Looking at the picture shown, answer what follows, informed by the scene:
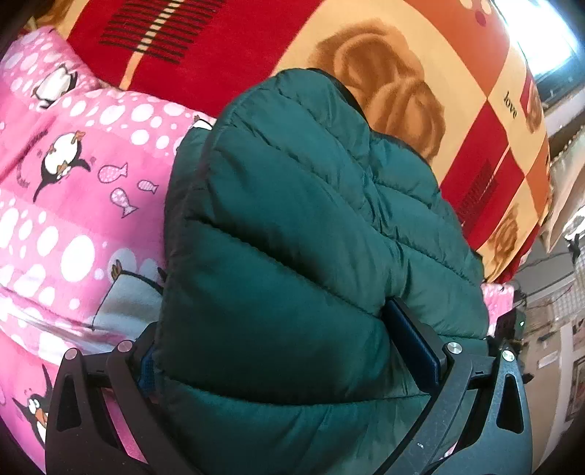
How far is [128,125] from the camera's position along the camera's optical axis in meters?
0.116

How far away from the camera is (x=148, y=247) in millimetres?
98

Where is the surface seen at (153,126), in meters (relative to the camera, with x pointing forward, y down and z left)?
(0.128, -0.083, 0.100)

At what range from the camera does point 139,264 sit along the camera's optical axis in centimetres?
9.1

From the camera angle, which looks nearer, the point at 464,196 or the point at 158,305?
the point at 158,305

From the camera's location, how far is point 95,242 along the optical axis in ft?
0.263

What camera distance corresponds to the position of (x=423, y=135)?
0.726 feet

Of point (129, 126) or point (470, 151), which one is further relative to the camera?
point (470, 151)

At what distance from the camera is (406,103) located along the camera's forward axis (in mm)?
198

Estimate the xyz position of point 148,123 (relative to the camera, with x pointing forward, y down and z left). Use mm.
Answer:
(126, -85, 104)

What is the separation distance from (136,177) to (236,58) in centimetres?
14.1

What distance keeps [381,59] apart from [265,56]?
12.2 cm

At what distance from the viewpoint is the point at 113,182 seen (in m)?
0.101

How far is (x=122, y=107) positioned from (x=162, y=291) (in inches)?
5.71

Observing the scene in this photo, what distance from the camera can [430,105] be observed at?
200 millimetres

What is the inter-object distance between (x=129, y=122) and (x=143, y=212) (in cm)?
7.9

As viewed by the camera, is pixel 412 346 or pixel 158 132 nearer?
pixel 412 346
